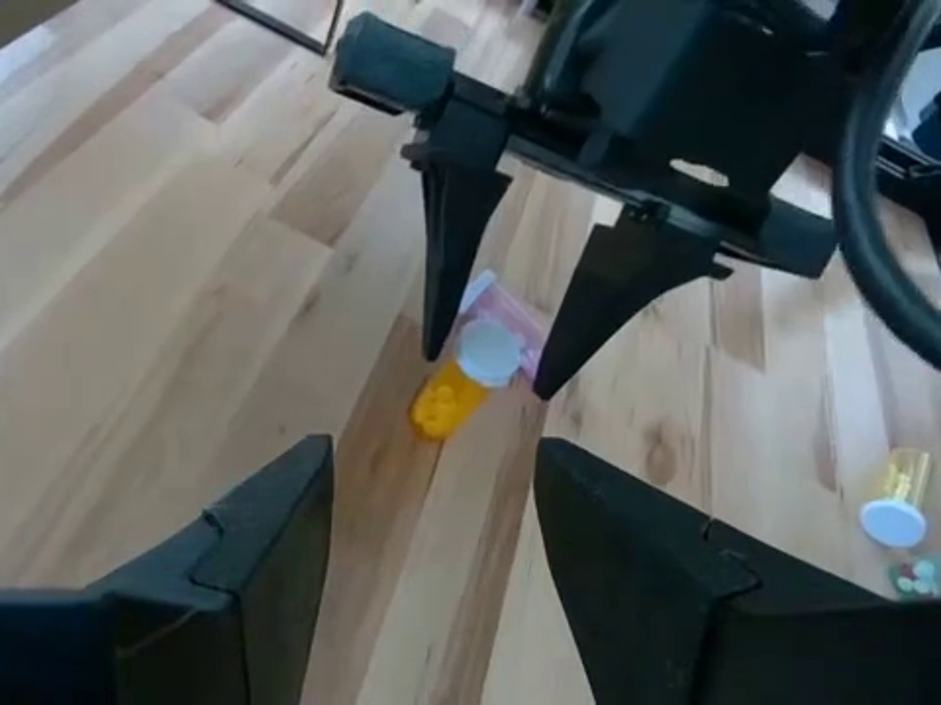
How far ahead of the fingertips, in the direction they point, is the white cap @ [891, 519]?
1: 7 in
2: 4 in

1

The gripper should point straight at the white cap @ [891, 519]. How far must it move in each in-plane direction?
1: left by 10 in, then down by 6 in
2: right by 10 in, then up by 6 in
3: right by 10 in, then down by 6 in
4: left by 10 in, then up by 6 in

3

